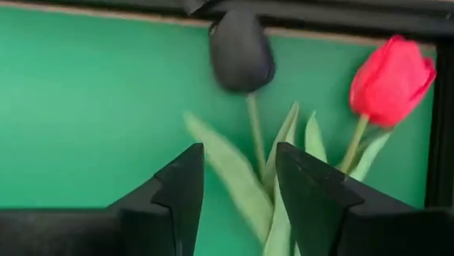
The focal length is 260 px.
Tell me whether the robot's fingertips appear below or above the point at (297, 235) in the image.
above
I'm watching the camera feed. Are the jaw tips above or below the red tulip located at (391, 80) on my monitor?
below
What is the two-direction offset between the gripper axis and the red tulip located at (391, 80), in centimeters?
right 8.5 centimeters, up 2.2 centimeters
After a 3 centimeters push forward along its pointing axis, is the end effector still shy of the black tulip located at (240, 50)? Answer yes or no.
yes
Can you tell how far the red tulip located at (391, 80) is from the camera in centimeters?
13.8 centimeters
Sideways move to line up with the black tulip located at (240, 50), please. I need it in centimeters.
right 0.3 centimeters
